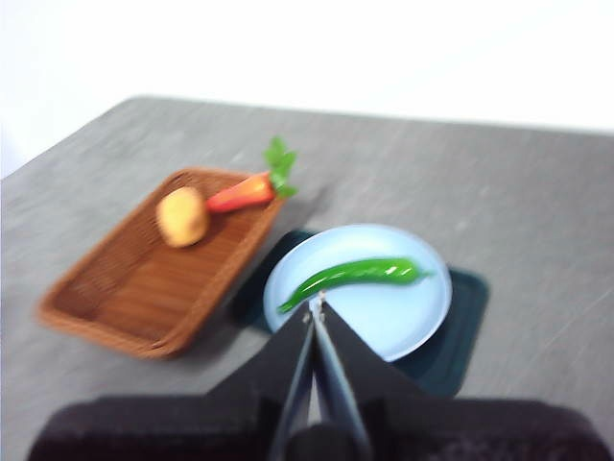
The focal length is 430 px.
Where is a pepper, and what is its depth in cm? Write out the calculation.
Pixel: (354, 277)
Endpoints: (292, 293), (417, 264)
Size in the image = √((417 - 292)² + (293 - 264)²) = 128 px
Physical size ≈ 14.2 cm
Distance = focal length · physical size / size in the image = 430 · 14.2 / 128 = 47.7 cm
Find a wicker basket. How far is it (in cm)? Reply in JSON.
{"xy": [116, 299], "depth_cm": 53.6}
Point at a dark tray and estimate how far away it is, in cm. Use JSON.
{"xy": [458, 336], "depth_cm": 44.0}
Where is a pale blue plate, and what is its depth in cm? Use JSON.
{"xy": [413, 327], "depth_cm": 44.7}
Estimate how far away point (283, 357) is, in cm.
9.3
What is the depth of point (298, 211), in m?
0.629
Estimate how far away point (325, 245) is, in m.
0.535
